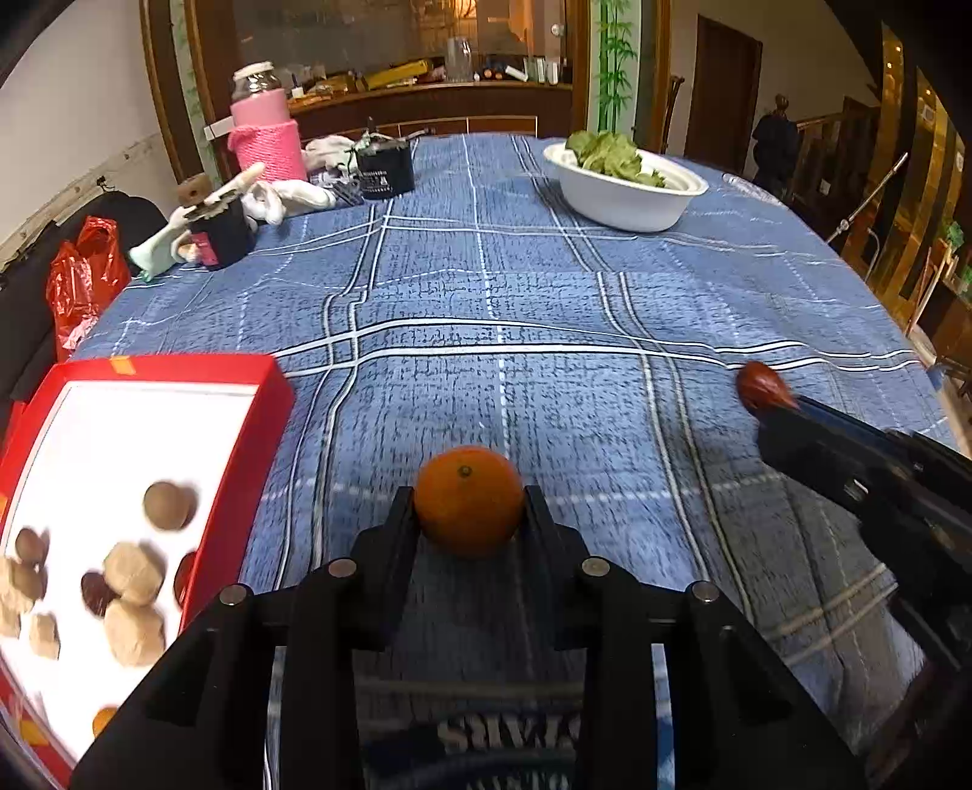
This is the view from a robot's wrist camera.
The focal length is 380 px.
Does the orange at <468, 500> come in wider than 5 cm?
No.
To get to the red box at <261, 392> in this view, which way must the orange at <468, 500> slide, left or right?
left
